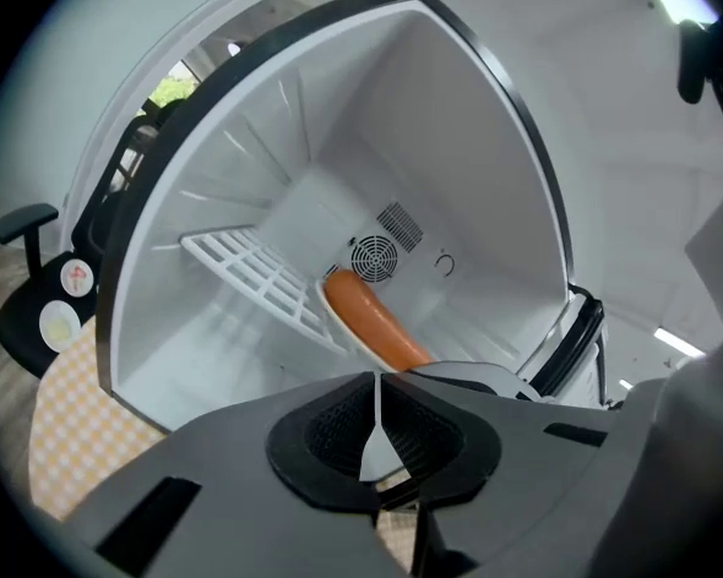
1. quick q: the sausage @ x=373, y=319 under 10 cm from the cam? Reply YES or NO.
NO.
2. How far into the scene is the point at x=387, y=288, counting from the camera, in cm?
The camera is 33.7 cm from the point at x=387, y=288.
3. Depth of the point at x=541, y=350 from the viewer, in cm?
It's roughly 18.5 cm from the lens.
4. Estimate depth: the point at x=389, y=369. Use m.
Looks like 0.186 m.
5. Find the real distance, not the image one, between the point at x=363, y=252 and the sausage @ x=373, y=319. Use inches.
Somewhere around 5.5 in.
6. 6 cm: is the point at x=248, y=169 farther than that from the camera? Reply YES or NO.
YES.
